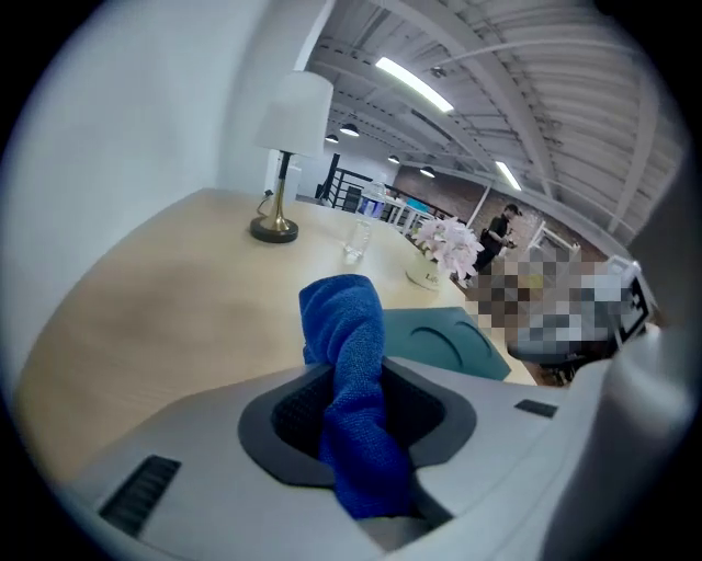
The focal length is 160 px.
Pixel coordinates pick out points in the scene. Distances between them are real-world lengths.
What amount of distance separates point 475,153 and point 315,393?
18.485 ft

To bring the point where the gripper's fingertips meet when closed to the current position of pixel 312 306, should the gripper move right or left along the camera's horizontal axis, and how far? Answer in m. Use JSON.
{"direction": "left", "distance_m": 0.039}

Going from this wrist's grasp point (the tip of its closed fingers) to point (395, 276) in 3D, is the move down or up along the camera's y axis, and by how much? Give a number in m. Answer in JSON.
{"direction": "up", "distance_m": 0.056}

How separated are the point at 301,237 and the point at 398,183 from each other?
6.900 metres

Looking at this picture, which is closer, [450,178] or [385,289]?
[385,289]

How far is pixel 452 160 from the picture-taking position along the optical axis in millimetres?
4319

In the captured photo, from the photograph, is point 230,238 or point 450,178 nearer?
point 230,238

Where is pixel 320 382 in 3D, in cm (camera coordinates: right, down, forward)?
(-1.8, 6.0, 8.4)

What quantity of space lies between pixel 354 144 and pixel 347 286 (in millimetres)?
6640

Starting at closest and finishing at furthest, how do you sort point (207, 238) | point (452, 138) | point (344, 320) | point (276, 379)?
point (276, 379) < point (344, 320) < point (207, 238) < point (452, 138)

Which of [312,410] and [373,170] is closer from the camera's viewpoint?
[312,410]

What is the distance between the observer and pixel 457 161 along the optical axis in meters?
4.216

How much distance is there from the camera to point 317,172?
4.765 m

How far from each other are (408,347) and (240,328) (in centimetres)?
21.5

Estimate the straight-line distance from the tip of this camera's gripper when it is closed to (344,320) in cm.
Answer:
2.7

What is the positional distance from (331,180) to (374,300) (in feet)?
14.760

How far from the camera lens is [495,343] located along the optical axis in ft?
1.133

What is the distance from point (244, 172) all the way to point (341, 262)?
961mm

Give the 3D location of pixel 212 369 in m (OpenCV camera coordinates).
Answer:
(-0.157, 0.104, 0.139)

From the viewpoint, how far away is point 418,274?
446mm

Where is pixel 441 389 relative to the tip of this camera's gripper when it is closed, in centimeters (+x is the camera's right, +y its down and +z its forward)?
(3.0, -0.5, -5.1)

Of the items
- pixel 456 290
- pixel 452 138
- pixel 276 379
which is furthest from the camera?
pixel 452 138

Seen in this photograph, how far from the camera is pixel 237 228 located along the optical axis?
384 millimetres

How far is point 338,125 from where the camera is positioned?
4.359 m

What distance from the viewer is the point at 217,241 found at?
12.38 inches

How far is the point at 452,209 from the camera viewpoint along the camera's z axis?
4.891 metres

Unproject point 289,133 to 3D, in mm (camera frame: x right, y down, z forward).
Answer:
(-122, -279, 248)
